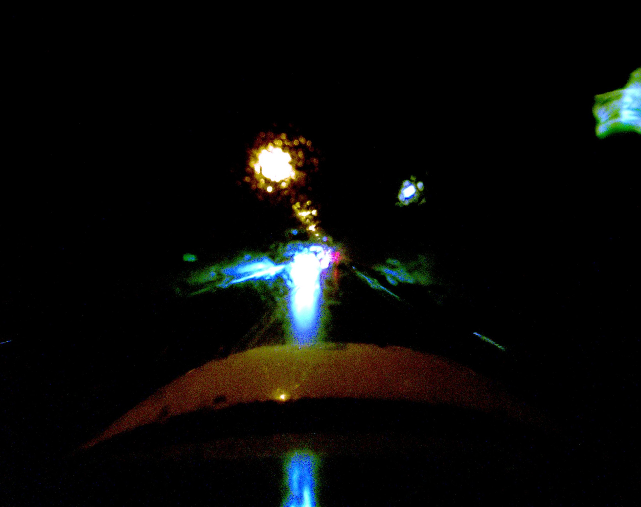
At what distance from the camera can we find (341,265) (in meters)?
26.6

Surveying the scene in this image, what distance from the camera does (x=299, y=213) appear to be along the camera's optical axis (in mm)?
19770

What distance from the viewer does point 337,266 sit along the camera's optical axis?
2655cm

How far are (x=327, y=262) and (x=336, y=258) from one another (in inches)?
39.3

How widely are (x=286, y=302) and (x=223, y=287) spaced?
5241 millimetres

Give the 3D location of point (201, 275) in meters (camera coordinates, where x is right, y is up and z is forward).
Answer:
(-6.37, -1.19, 12.38)

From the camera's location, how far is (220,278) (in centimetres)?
1416

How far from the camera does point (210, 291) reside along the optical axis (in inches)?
392

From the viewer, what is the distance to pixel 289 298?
325 inches

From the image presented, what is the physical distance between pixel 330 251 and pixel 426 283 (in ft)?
59.2

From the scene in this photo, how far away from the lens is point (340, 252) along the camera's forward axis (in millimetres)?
26558

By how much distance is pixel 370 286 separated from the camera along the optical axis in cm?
1056

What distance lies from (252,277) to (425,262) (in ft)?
35.9

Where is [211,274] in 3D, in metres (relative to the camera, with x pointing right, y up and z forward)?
(-6.29, -1.21, 13.26)

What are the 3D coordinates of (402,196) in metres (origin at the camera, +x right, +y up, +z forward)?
(3.01, 2.14, 9.29)

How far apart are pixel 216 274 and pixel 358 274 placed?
8956 millimetres

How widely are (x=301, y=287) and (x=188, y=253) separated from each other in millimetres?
5731

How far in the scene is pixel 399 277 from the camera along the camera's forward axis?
1231cm
